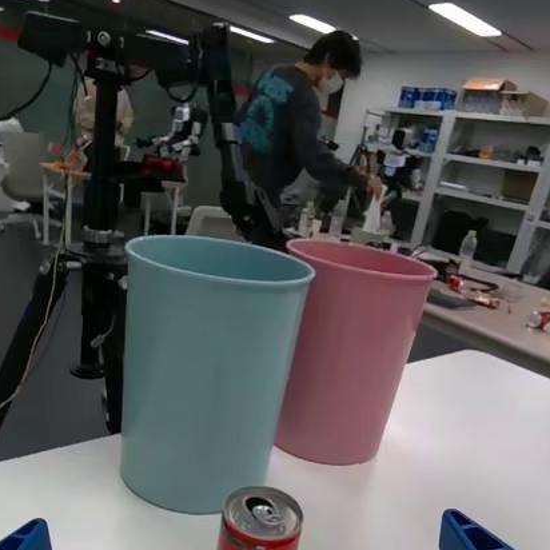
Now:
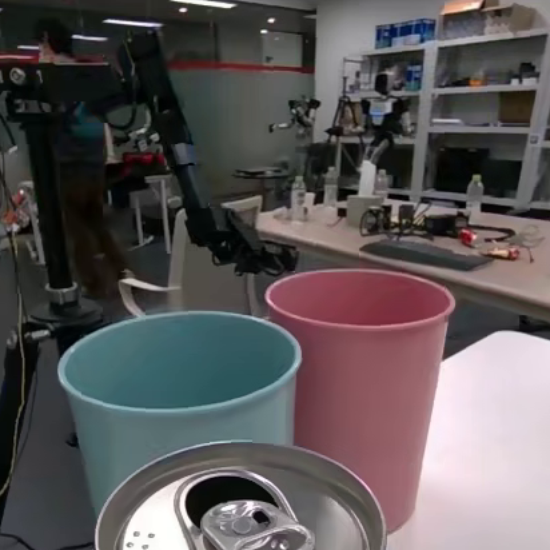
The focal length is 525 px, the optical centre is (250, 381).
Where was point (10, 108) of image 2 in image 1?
[90, 64]
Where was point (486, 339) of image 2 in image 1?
[456, 354]
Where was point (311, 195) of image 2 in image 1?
[318, 222]
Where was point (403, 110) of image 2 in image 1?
[415, 166]
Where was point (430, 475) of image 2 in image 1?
[392, 435]
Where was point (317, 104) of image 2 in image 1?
[335, 147]
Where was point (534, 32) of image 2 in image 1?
[544, 121]
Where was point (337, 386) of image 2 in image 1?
[334, 319]
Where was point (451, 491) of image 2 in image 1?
[409, 447]
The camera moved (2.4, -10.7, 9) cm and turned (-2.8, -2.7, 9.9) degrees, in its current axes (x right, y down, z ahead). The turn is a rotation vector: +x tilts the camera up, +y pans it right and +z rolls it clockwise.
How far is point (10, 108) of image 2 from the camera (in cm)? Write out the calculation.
Match in image 1: (90, 64)
Lens distortion: small
Without the rotation = (90, 64) rotated by (2.8, 2.7, -9.9) degrees = (58, 64)
Parallax in x = 58 - 10 = 48 px
Pixels from centre = 58 - 250 = -192 px
Depth = (focal length * move right - pixels from centre * move ahead) / parallax = (525 * 2.4 - (-192) * 9) / 48 = (1260 - (-1728)) / 48 = 2988 / 48 = 62.2 cm
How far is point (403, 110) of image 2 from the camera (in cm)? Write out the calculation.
Match in image 1: (415, 166)
Lens distortion: small
Without the rotation = (415, 166) rotated by (2.8, 2.7, -9.9) degrees = (403, 104)
Parallax in y = 104 - 110 = -6 px, too small to triangulate
Estimated depth: about 526.5 cm
